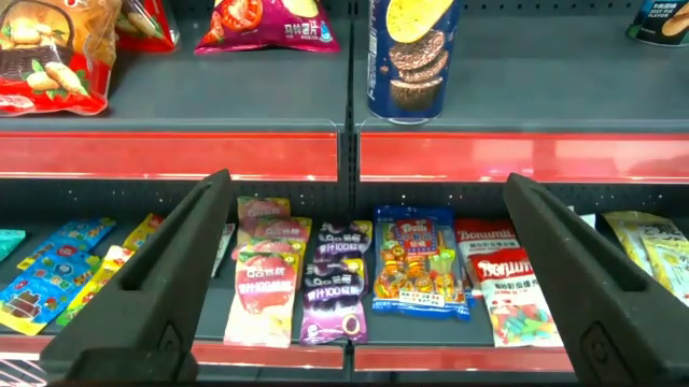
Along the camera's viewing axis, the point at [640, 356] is 68 mm out.
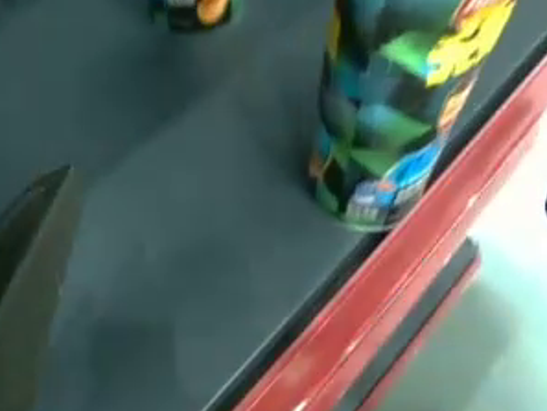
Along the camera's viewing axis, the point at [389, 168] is 296 mm out.
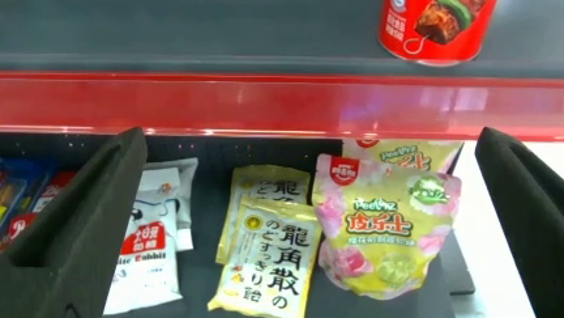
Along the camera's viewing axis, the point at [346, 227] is 549 mm out.
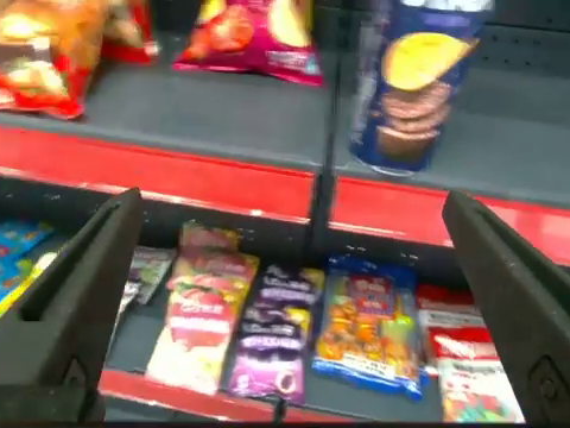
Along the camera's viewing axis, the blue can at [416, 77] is 261 mm out.
